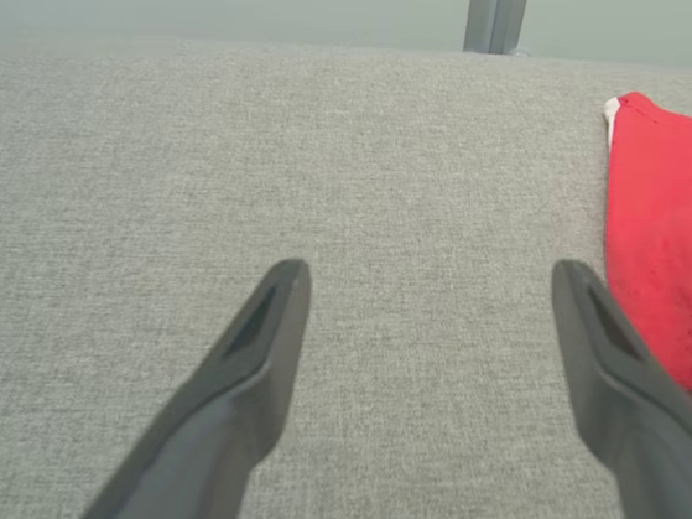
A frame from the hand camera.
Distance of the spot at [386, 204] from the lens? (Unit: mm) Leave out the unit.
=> 250
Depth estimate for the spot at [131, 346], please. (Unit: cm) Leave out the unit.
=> 19.7
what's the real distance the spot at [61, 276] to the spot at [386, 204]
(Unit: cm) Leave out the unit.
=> 12.3
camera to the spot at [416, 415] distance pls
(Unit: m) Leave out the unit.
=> 0.179
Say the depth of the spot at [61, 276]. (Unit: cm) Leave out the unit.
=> 21.8
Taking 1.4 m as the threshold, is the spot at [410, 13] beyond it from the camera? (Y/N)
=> N
